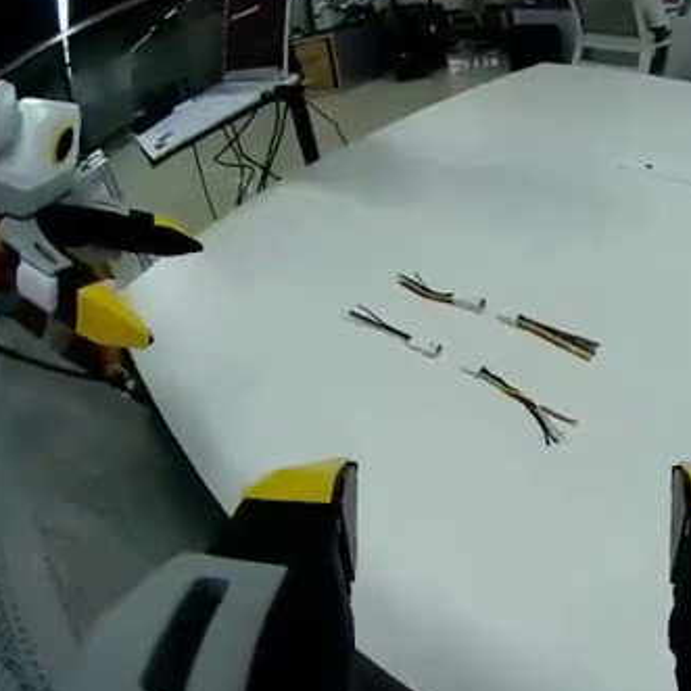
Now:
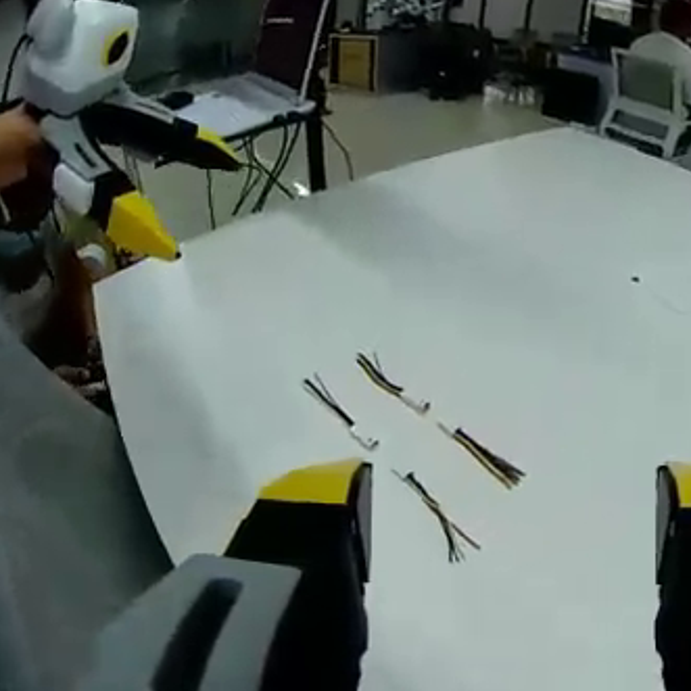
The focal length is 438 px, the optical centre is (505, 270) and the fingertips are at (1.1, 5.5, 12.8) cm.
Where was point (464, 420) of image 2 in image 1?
[520, 307]
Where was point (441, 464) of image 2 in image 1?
[512, 351]
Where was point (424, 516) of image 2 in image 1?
[508, 405]
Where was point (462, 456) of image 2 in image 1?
[530, 340]
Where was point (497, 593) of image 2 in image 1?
[598, 470]
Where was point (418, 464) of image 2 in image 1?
[488, 357]
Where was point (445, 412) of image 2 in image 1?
[501, 304]
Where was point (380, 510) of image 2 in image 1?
[457, 409]
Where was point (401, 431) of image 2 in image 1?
[462, 331]
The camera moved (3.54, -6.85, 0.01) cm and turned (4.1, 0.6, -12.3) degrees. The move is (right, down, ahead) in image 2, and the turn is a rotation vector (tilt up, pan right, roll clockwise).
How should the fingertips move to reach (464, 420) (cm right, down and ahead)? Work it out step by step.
Match in image 1: (520, 307)
Lens distortion: too large to triangulate
Depth by eye ≈ 35.6 cm
Right of the camera ≈ -3.5 cm
Down from the camera ≈ 12.8 cm
Offset = (right, down, depth) - fingertips = (-3.5, 12.8, 35.6) - (1.1, 5.5, 12.8) = (-4.6, 7.3, 22.8) cm
Between the fingers? no
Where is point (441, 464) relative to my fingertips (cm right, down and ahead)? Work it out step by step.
Match in image 1: (512, 351)
Lens distortion: too large to triangulate
Depth by eye ≈ 31.7 cm
Right of the camera ≈ -5.0 cm
Down from the camera ≈ 15.2 cm
Offset = (right, down, depth) - fingertips = (-5.0, 15.2, 31.7) - (1.1, 5.5, 12.8) = (-6.1, 9.7, 18.9) cm
Between the fingers? no
